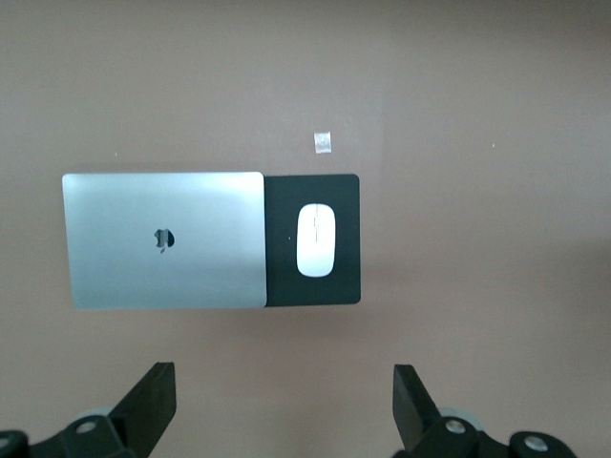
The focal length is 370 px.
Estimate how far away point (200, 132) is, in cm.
55.9
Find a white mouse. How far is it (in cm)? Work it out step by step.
Pixel: (317, 217)
Edge pixels: (316, 203), (316, 277)
Size in pixels = 277 - 203 = 74 px
Actual size: about 11.6 cm
Distance = focal length * actual size / size in pixels = 370 * 11.6 / 74 = 58.0 cm
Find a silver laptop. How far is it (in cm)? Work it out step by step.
Pixel: (159, 240)
Edge pixels: (67, 241), (264, 239)
Size in pixels = sqrt((264 - 67)^2 + (241 - 239)^2) = 197 px
Actual size: about 30.0 cm
Distance = focal length * actual size / size in pixels = 370 * 30.0 / 197 = 56.3 cm
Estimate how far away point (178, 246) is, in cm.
56.5
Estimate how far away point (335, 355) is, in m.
0.60
